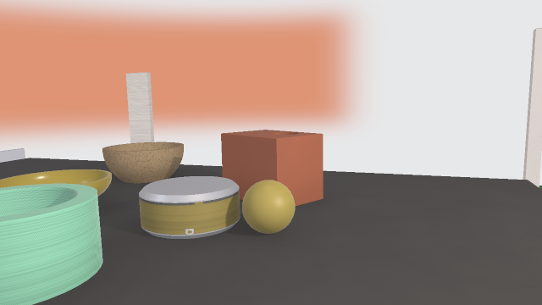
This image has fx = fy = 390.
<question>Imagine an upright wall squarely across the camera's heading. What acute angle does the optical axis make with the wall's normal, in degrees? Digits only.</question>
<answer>8</answer>
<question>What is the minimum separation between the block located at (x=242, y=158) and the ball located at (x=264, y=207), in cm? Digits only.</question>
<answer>4.0</answer>
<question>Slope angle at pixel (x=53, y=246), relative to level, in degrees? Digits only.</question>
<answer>90</answer>
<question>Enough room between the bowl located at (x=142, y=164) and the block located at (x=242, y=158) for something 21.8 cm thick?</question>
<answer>no</answer>
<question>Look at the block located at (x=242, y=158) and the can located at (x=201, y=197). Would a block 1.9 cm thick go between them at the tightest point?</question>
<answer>yes</answer>
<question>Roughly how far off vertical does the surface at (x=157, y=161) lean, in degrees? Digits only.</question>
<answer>14</answer>
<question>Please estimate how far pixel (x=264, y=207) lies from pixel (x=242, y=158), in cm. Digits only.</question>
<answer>12.7</answer>
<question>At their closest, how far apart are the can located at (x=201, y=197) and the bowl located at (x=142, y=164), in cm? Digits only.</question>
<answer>13.8</answer>
